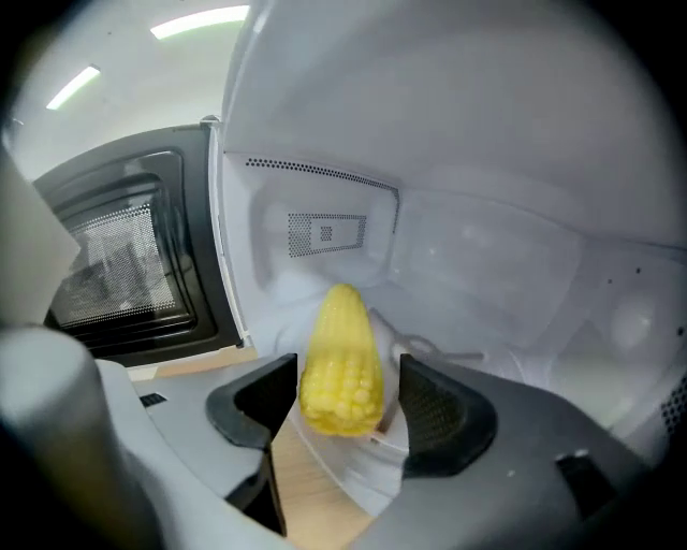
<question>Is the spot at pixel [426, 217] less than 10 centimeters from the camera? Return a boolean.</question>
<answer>false</answer>
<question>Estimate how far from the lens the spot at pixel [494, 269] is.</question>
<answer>Around 18.6 centimeters.</answer>
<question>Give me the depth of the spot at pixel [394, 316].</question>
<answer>Somewhere near 21.3 centimeters.</answer>
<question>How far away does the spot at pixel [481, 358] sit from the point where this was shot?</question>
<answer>The spot at pixel [481, 358] sits about 14.5 centimeters away.</answer>
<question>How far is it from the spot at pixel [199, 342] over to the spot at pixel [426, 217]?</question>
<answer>~37.1 centimeters</answer>
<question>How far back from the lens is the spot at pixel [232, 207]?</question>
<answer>Depth: 11.2 centimeters.</answer>
